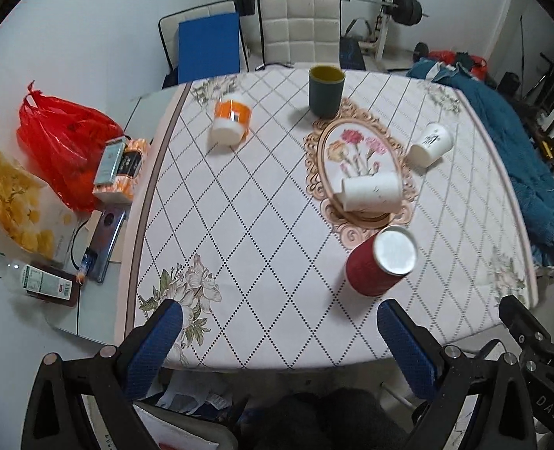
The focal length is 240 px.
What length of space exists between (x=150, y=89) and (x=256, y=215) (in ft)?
3.12

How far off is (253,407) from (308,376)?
0.978ft

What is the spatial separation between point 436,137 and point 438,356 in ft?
1.51

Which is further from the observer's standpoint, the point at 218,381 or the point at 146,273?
the point at 218,381

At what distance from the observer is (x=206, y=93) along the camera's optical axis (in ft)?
1.80

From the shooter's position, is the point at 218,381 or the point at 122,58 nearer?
the point at 122,58

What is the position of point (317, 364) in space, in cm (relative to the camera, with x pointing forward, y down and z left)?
(30.4, 20.4, -5.9)

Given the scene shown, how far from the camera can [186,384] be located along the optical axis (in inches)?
30.24

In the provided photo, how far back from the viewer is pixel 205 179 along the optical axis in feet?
1.44

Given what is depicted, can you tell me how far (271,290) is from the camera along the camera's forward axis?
35.3 centimetres

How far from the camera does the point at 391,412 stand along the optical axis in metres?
0.77

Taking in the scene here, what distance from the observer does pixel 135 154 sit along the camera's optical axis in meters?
0.42

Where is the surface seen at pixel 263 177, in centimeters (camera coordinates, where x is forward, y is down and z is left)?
(42.9, -8.6, 2.4)

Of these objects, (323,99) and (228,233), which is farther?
(323,99)

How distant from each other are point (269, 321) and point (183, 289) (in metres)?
0.15

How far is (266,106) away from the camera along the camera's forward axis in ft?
1.66

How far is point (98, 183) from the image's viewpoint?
0.39 metres

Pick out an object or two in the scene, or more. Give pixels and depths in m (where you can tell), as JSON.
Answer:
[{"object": "white cup", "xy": [370, 192], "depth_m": 0.340}, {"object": "orange-banded cup", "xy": [231, 120], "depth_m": 0.412}, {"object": "red bag", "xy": [62, 138]}, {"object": "bottle", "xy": [31, 278]}, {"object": "red paper cup", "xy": [378, 266], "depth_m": 0.252}, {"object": "phone", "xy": [105, 245], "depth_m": 0.395}]
